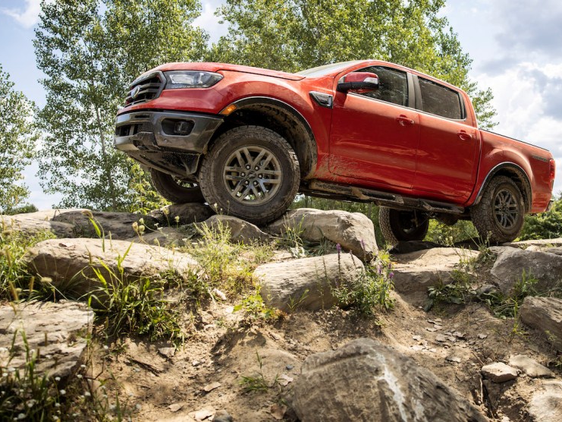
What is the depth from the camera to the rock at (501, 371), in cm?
366.8
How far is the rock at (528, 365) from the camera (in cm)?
379.1
